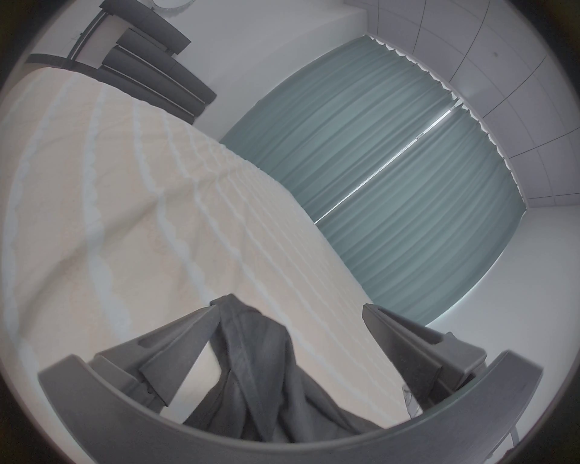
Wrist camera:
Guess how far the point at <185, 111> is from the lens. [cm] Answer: Approx. 121.8 centimetres
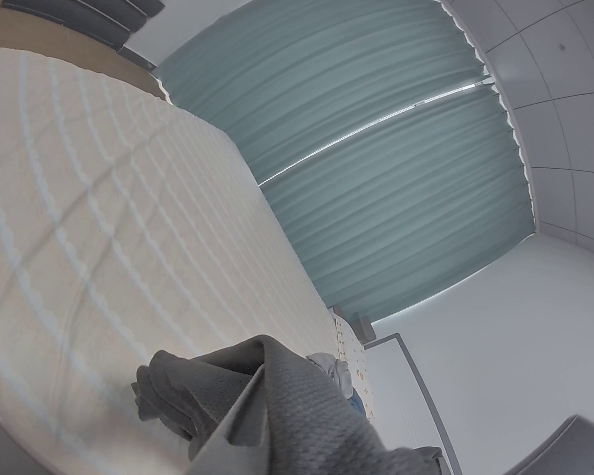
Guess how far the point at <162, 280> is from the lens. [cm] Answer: Approx. 32.3 centimetres
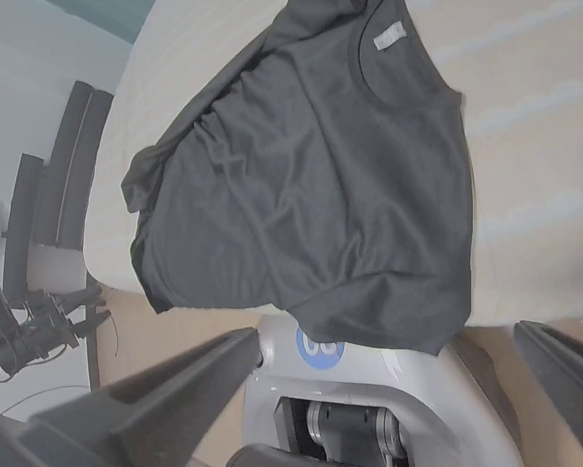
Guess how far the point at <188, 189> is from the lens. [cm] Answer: Approx. 42.3 centimetres
